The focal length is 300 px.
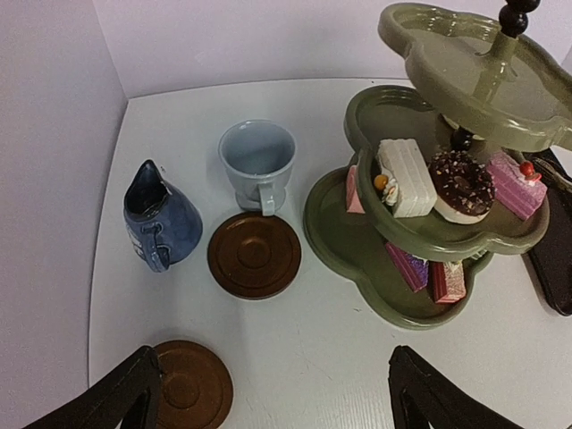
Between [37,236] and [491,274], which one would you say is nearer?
[37,236]

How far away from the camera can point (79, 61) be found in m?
0.333

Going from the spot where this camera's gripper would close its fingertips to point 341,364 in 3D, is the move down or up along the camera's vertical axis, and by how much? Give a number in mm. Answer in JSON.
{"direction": "down", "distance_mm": 114}

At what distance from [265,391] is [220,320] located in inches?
3.64

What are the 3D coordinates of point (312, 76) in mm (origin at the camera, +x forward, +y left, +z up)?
(575, -70, 269)

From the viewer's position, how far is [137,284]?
334 mm

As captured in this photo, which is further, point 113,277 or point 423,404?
point 113,277

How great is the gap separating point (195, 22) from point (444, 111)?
1.503 feet

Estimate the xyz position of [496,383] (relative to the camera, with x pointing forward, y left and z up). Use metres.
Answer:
(0.266, -0.272, -0.218)

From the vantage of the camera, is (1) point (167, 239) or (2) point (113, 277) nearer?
(1) point (167, 239)

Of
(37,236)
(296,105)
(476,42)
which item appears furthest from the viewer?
(296,105)

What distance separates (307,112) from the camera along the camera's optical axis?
0.497 meters

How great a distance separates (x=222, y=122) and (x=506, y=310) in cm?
51.5

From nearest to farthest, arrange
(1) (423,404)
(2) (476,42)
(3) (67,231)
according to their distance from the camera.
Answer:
(1) (423,404)
(2) (476,42)
(3) (67,231)

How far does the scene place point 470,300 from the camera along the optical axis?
32.6cm

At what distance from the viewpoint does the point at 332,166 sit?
435mm

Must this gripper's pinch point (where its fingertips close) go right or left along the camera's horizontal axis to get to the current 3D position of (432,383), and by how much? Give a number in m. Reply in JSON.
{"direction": "right", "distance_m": 0.042}

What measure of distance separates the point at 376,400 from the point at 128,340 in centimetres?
28.4

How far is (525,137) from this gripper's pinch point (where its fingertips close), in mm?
169

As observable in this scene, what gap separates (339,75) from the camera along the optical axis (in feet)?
1.901

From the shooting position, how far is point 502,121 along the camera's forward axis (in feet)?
0.416

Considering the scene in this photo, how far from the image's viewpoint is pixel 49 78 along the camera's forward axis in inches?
10.34

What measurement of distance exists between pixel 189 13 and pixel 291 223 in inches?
15.20

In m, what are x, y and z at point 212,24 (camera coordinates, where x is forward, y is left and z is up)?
(0.449, 0.113, 0.317)

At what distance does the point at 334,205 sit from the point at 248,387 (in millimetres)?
245

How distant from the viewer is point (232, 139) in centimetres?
33.8

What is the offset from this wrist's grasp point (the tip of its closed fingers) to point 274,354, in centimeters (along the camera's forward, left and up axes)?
(20.6, 0.3, -10.2)
